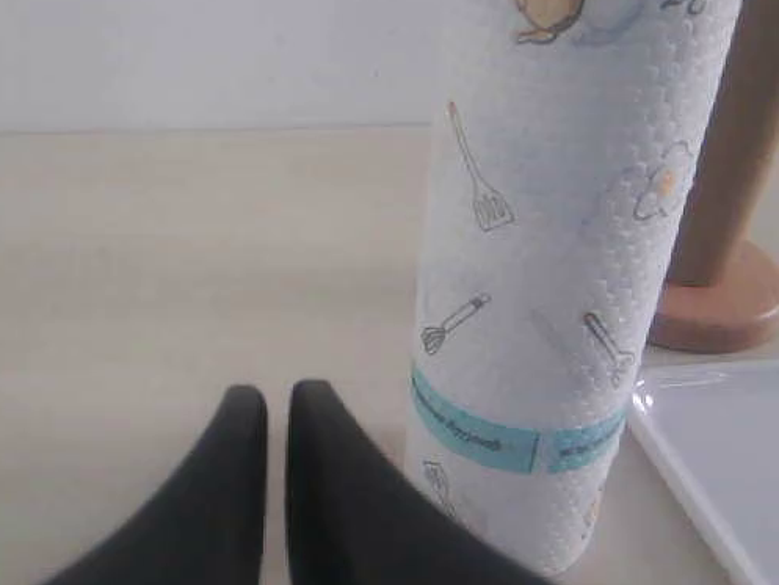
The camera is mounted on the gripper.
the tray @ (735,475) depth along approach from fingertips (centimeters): 19.0
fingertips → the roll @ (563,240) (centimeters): 13.5
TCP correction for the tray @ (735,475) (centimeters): 20.1 right / 13.6 down
